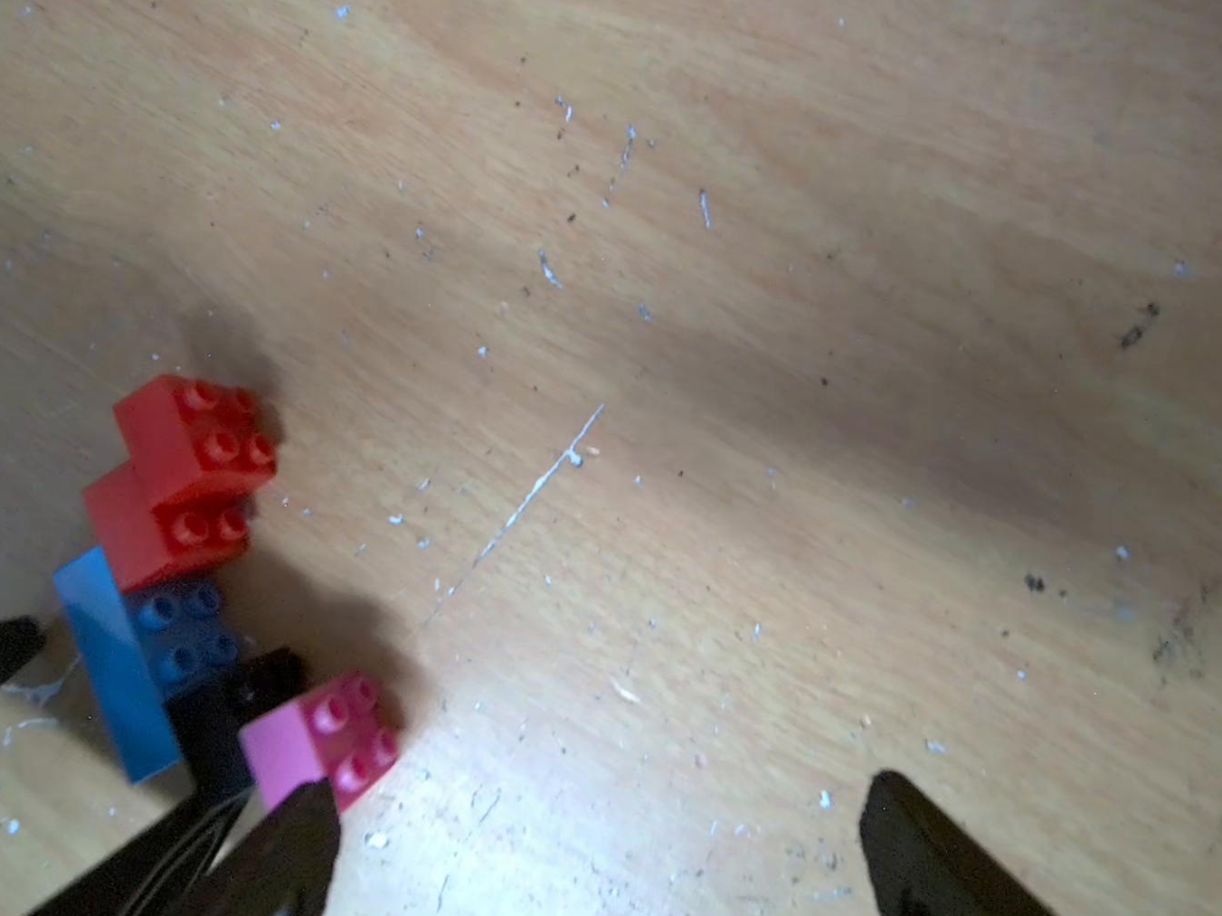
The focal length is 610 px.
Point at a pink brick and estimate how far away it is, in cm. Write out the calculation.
Position in the image: (321, 737)
Opposite edges: (300, 695), (347, 808)
Apparent span = √((347 − 300)² + (808 − 695)²) = 122 px
Physical span ≈ 3.4 cm
Depth = focal length × physical span / apparent span = 610 × 3.4 / 122 = 17.0 cm
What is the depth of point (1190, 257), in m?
0.16
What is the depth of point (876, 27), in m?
0.18
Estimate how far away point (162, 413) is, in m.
0.17
